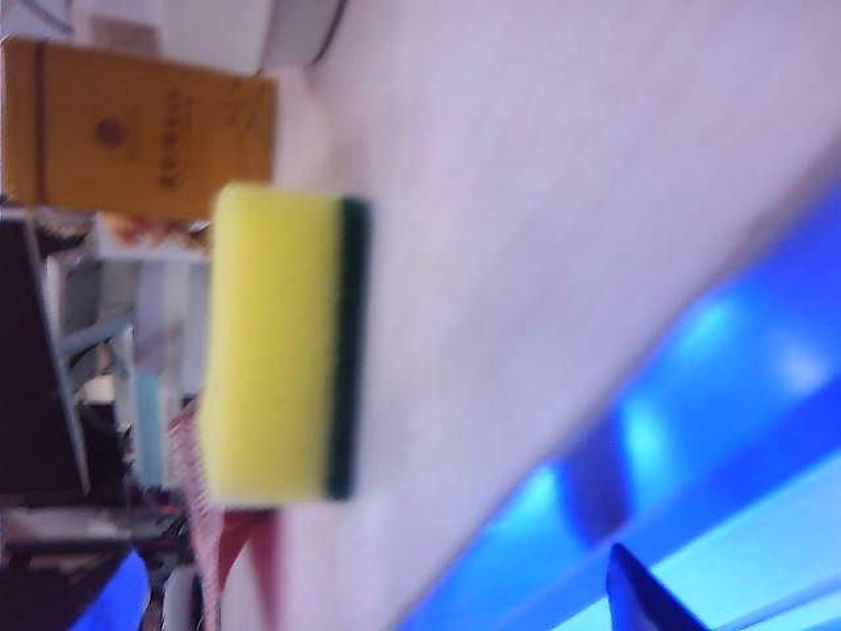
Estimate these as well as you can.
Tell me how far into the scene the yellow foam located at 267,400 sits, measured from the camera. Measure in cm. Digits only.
13.4
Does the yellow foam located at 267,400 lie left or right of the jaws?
left
